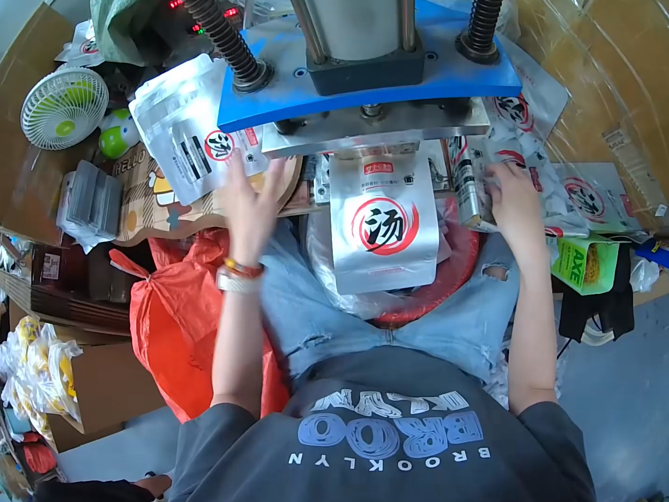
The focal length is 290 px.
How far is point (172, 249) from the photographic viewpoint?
66.1cm

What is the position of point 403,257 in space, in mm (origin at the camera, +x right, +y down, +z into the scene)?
(85, 8, 345)

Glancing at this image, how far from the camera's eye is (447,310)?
0.512 meters

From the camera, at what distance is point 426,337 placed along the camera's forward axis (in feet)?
1.648

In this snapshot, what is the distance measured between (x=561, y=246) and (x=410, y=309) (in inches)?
12.39

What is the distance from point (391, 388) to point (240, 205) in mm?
295

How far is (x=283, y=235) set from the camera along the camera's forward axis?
0.604 meters

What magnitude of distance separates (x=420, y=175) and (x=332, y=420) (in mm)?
295

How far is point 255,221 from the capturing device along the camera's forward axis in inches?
12.92

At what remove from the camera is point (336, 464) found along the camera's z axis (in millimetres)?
194

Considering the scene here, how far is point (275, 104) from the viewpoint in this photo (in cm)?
18.5

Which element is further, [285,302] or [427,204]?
[285,302]

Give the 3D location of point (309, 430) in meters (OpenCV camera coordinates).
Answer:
(-0.025, 0.170, 0.231)

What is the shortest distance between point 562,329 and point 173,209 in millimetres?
966

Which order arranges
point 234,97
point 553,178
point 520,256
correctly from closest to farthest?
point 234,97, point 520,256, point 553,178

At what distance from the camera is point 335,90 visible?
17.1cm

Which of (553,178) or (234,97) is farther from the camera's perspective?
(553,178)

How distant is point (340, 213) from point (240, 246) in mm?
128

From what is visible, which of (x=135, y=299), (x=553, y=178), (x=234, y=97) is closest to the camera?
(x=234, y=97)

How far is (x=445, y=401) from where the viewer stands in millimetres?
284

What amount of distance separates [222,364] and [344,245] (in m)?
0.227

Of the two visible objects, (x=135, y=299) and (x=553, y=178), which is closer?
(x=553, y=178)

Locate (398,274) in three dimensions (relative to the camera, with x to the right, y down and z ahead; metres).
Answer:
(0.080, 0.030, 0.356)
